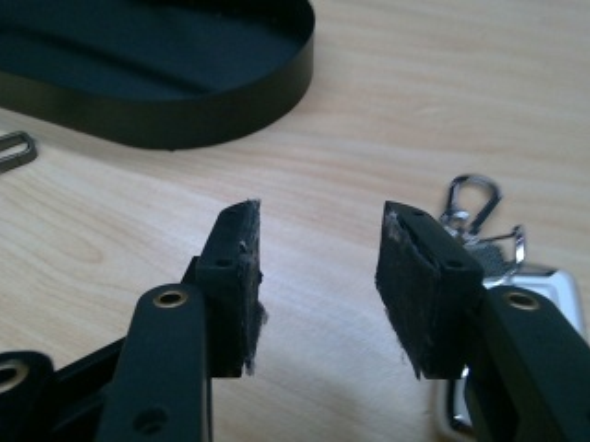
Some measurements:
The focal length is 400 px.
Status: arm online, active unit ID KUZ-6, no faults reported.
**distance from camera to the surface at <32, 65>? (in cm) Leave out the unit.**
25.0

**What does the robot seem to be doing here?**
It seems to be holding its open gripper over a table with a few items on it.

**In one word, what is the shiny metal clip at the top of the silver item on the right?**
Carabiner

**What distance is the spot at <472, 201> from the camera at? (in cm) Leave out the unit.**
18.0

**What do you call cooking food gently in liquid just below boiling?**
Simmering

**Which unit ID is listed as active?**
KUZ-6

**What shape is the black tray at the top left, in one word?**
Oval

